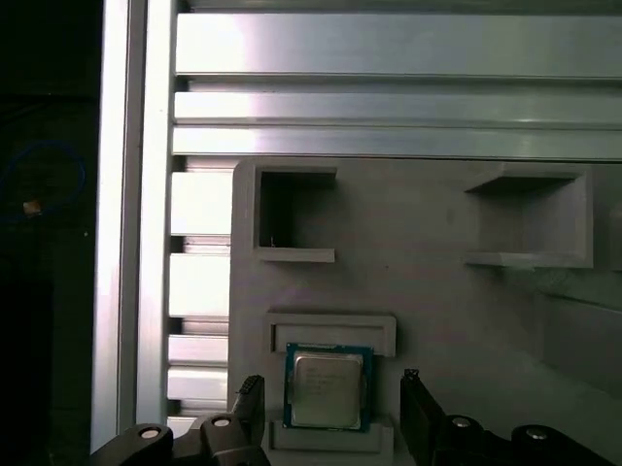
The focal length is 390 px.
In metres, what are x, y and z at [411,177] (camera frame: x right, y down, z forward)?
(0.047, -0.029, 0.181)

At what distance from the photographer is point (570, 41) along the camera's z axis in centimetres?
18.6

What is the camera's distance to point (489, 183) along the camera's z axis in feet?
0.512

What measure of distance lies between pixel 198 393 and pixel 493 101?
20.4 cm

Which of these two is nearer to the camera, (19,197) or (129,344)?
(129,344)

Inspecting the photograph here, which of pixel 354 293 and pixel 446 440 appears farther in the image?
pixel 354 293

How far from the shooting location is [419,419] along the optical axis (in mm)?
119

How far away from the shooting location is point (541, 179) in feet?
0.478

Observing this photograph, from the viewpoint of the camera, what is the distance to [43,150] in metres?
1.063

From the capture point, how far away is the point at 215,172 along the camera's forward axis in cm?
19.1

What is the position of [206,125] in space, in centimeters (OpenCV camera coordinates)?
(-5.3, -5.6, 19.1)

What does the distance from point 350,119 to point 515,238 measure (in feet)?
0.316

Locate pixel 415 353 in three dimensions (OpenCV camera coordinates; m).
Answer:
(0.048, 0.054, 0.178)

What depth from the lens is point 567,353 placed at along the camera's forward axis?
0.520 feet

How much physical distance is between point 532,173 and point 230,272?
0.439ft

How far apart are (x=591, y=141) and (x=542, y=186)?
0.180ft

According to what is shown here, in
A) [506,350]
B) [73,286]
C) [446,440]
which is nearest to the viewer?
[446,440]

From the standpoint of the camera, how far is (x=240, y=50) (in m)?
0.190

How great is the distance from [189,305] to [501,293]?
0.489ft

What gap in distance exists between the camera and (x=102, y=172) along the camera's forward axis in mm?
190

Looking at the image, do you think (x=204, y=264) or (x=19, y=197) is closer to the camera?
(x=204, y=264)

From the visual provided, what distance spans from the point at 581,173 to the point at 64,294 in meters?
1.213

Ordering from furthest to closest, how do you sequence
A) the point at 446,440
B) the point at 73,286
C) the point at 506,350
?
the point at 73,286
the point at 506,350
the point at 446,440
